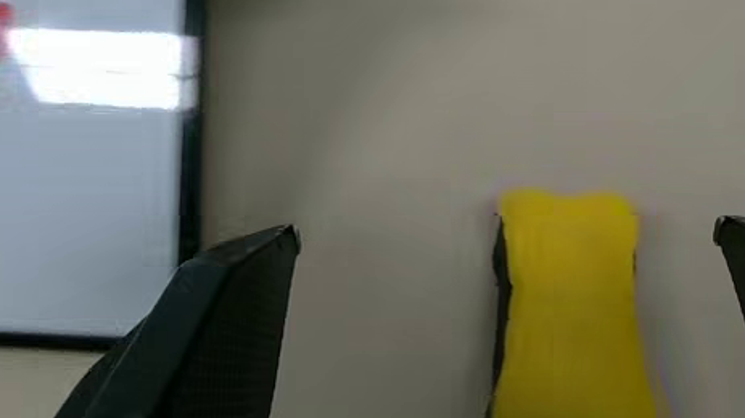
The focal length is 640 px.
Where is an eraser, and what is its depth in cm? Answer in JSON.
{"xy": [567, 336], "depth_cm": 14.8}
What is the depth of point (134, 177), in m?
0.158
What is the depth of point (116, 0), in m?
0.156
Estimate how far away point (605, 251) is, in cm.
15.8
